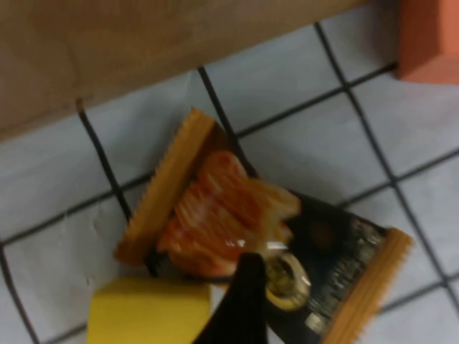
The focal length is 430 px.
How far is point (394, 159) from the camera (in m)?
0.176
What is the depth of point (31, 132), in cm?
17.6
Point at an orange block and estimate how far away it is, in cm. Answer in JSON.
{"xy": [429, 21], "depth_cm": 15.3}
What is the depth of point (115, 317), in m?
0.134
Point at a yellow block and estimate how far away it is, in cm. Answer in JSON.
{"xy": [134, 311], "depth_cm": 13.5}
